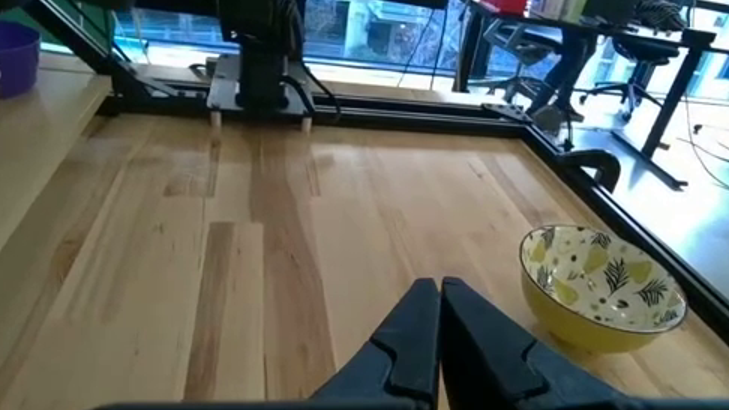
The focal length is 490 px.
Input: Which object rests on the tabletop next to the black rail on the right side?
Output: A yellow bowl
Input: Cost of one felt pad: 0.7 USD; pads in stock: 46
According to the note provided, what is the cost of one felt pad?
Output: 0.7 USD
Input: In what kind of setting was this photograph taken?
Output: The photograph was taken in an indoor workspace with large windows in the background.
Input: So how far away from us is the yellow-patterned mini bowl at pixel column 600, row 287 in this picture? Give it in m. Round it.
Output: Around 0.40 m.
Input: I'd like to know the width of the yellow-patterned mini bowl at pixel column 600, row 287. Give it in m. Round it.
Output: Best guess: 0.12 m.
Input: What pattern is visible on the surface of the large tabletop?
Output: The tabletop displays wood grain in strips of lighter and darker brown.
